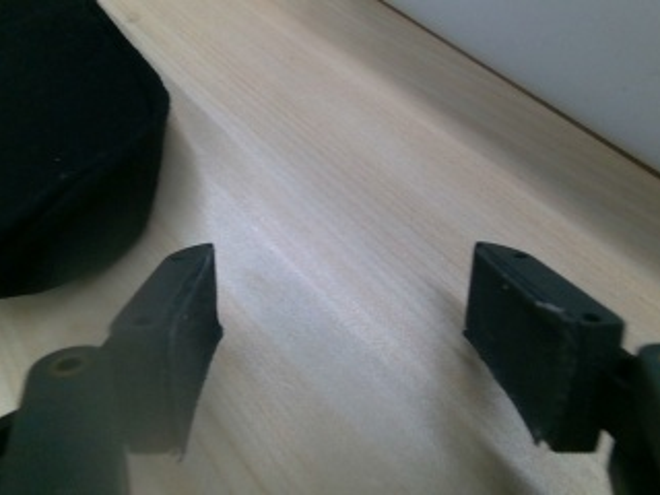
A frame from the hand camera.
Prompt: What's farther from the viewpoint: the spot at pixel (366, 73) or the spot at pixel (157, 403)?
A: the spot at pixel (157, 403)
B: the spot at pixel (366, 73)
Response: B

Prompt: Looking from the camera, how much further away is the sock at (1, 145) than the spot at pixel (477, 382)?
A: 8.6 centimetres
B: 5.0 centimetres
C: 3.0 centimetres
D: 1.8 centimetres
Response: C

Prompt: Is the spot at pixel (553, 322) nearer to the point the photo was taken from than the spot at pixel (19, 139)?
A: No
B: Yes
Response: B

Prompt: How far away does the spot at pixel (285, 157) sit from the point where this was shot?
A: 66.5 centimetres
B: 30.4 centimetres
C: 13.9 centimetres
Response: C

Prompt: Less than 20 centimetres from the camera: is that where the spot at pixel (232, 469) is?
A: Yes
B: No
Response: A

